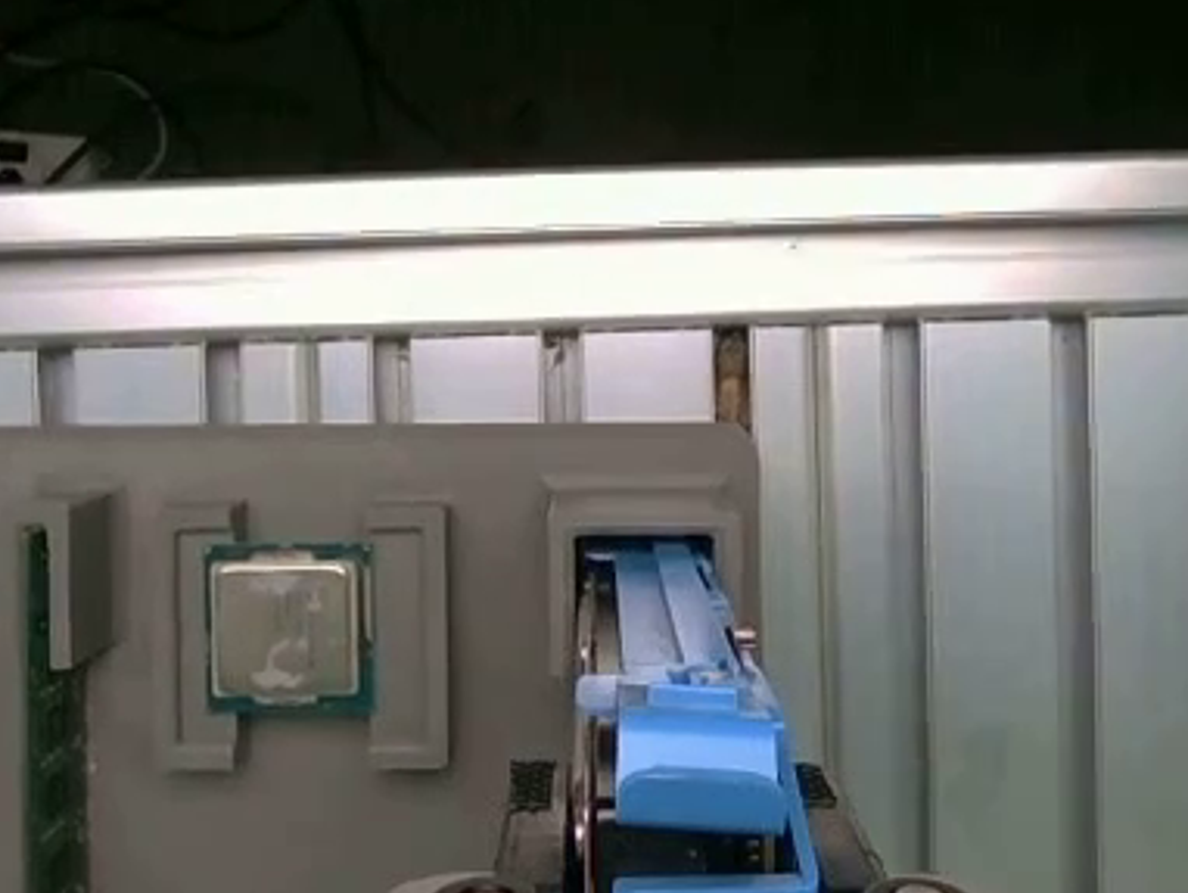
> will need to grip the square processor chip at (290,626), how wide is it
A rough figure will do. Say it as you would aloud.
Thirty-four millimetres
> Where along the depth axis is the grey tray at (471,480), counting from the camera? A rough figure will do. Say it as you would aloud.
Two hundred eighty-one millimetres
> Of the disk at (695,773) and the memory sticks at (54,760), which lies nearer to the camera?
The disk
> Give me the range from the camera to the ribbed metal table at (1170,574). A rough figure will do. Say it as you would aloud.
Two hundred ninety millimetres
